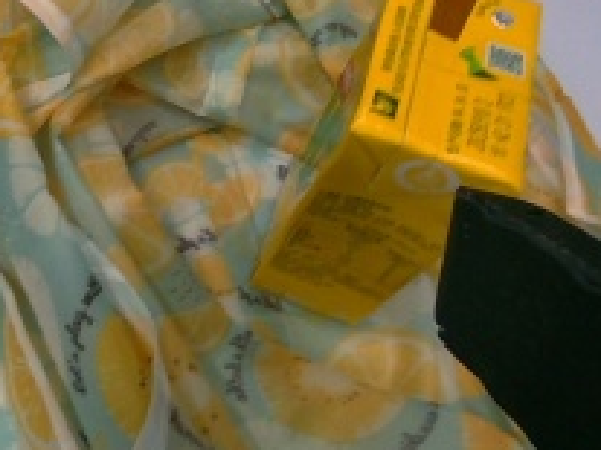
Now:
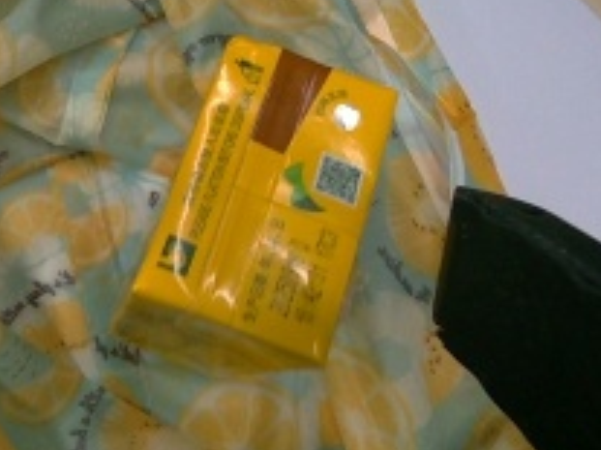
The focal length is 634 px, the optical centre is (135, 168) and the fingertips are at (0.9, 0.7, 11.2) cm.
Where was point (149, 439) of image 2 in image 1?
[303, 370]
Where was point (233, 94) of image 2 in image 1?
[408, 0]
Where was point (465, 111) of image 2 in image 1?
[561, 94]
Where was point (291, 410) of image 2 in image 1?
[432, 355]
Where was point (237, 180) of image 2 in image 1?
[423, 55]
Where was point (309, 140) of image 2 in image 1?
[475, 32]
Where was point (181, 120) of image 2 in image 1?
[306, 99]
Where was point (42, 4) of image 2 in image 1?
out of view
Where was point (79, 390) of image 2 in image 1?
[229, 331]
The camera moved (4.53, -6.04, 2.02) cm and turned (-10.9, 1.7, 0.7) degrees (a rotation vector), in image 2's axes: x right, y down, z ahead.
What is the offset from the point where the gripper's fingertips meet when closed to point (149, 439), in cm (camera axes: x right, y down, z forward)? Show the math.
In image 1: (303, 370)
Lens distortion: small
Corrected for the turn = (303, 370) rotated by (10.9, -1.7, -0.7) degrees = (278, 241)
Disparity in y = 241 - 439 = -198 px
Pixels from centre = 241 - 168 = 73 px
Depth = (focal length * move down - pixels from centre * move ahead) / disparity = (634 * (-6.04) - 73 * 2.02) / (-198) = (-3829.36 - 147.46) / (-198) = -3976.82 / (-198) = 20.1 cm
Right of the camera = (x - centre x) * depth / focal length = (149 - 135) * 20.1 / 634 = 0.4 cm
Down from the camera = (y - centre y) * depth / focal length = (439 - 168) * 20.1 / 634 = 8.6 cm
From the fingertips = (right, down, depth) - fingertips = (0.4, 8.6, 20.1) - (0.9, 0.7, 11.2) = (-0.5, 7.9, 8.9) cm
Is that point where the fingertips would close? no
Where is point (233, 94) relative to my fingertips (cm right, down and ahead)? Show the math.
In image 1: (408, 0)
Lens distortion: small
Corrected for the turn = (408, 0) rotated by (10.9, -1.7, -0.7) degrees = (402, -138)
Disparity in y = -138 - 94 = -232 px
Pixels from centre = -138 - 168 = -306 px
Depth = (focal length * move down - pixels from centre * move ahead) / disparity = (634 * (-6.04) - (-306) * 2.02) / (-232) = (-3829.36 - (-618.12)) / (-232) = -3211.24 / (-232) = 13.8 cm
Right of the camera = (x - centre x) * depth / focal length = (233 - 135) * 13.8 / 634 = 2.1 cm
Down from the camera = (y - centre y) * depth / focal length = (94 - 168) * 13.8 / 634 = -1.6 cm
From the fingertips = (right, down, depth) - fingertips = (2.1, -1.6, 13.8) - (0.9, 0.7, 11.2) = (1.2, -2.3, 2.6) cm
Is that point where the fingertips would close? no
